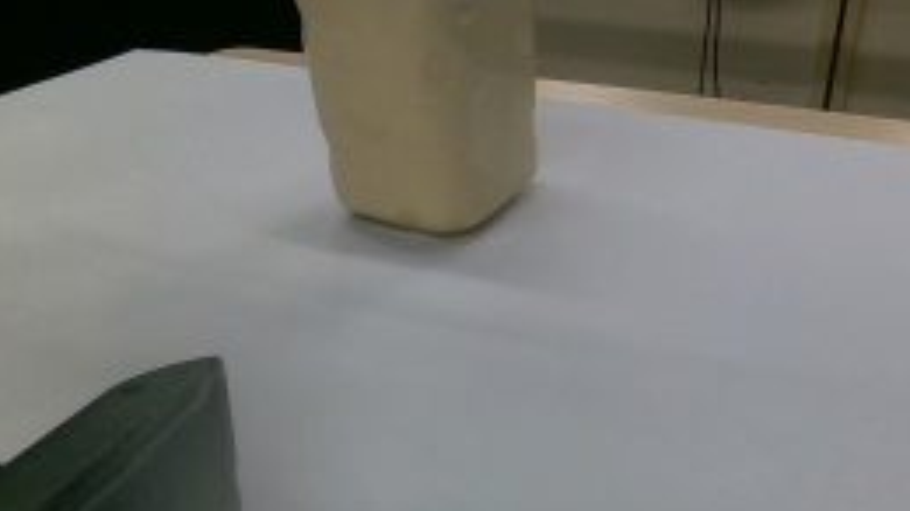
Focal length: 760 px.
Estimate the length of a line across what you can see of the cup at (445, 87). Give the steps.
True size ≈ 9.6 cm
Endpoints: (313, 96), (533, 82)
Apparent size = sqrt((533 - 313)^2 + (96 - 82)^2) = 220 px
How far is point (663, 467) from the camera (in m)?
0.225
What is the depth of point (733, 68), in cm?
149.7
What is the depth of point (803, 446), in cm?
22.9
